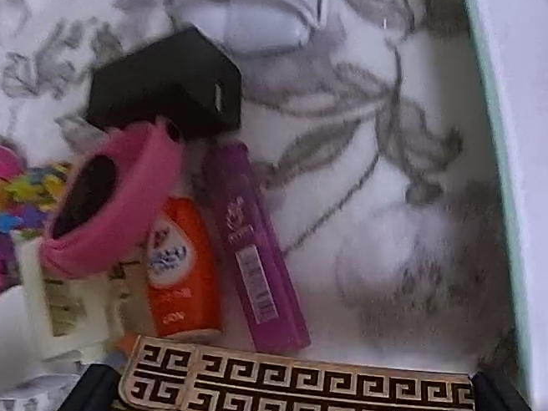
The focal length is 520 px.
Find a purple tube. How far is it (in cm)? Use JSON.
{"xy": [273, 314], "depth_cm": 16.9}
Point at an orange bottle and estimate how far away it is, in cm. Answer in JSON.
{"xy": [180, 266], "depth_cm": 17.7}
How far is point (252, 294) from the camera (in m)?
0.173
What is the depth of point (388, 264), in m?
0.170
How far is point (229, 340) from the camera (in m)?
0.184
